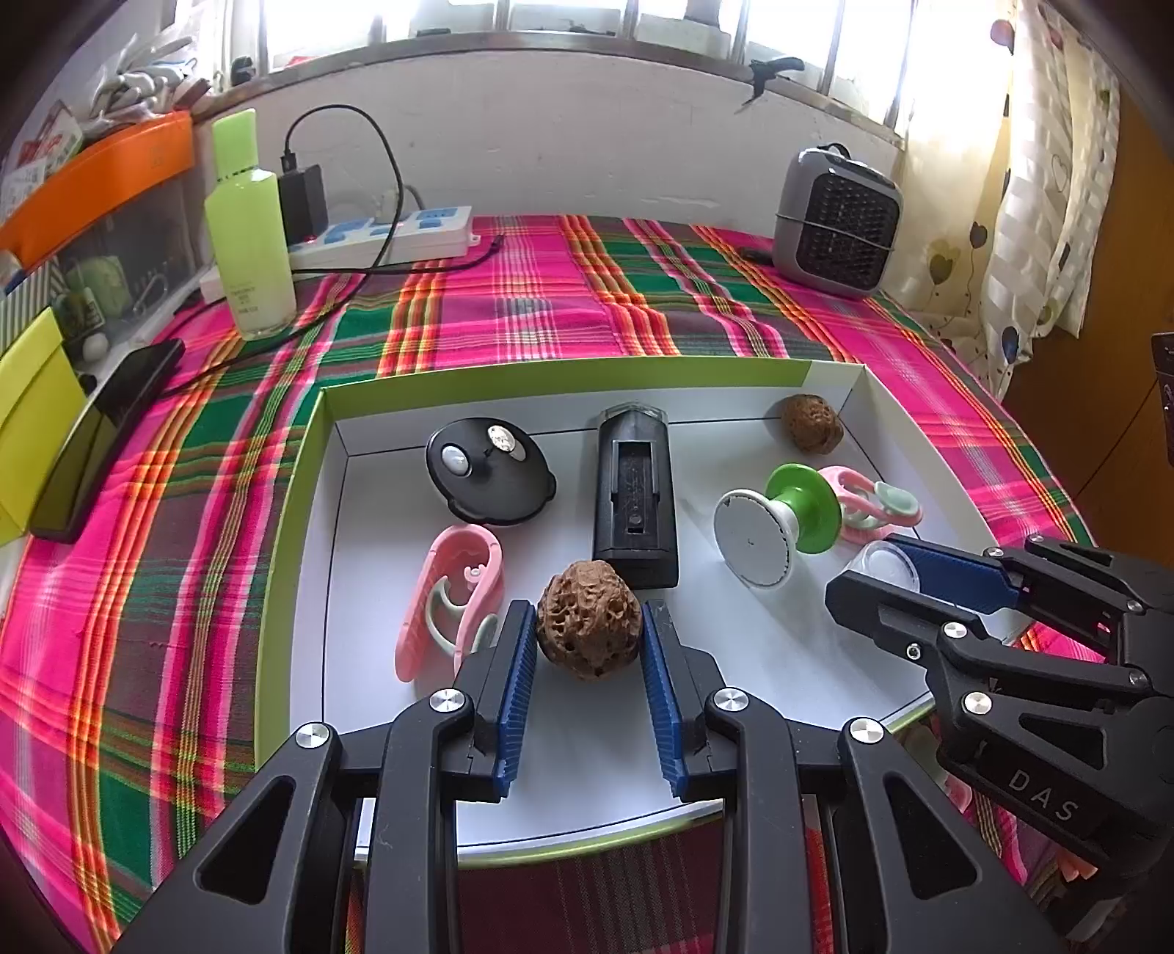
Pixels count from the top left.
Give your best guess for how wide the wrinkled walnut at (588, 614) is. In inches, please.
approximately 1.0 inches
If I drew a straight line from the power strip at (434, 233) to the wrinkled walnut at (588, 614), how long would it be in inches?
approximately 12.4 inches
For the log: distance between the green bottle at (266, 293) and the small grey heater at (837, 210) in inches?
approximately 16.9 inches
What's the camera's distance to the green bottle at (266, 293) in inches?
approximately 8.2 inches
